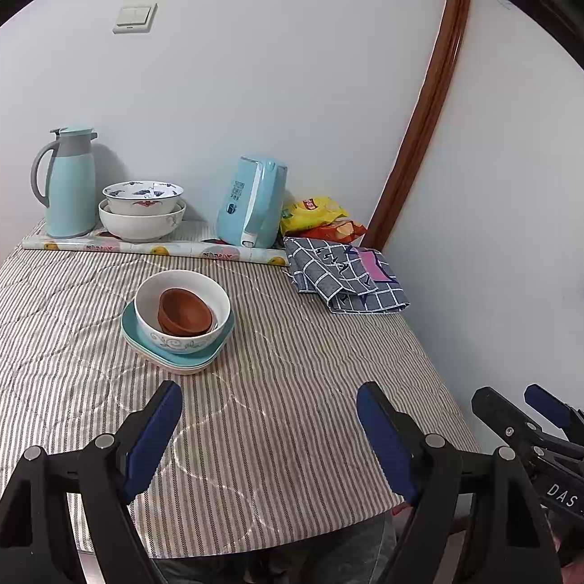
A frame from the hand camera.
- Not the length, the width: how wide is the kettle seen at (247, 219)? [cm]
- 12.6 centimetres
- Taking depth into account, what's the distance between the brown bowl seen at (183, 315) and the jug seen at (70, 201)? [cm]
- 39.4 centimetres
- distance the kettle seen at (247, 219) and the teal plate seen at (130, 327)
[cm]
- 33.4 centimetres
- Estimate the camera's range to the jug seen at (70, 201). [cm]
- 43.2 centimetres
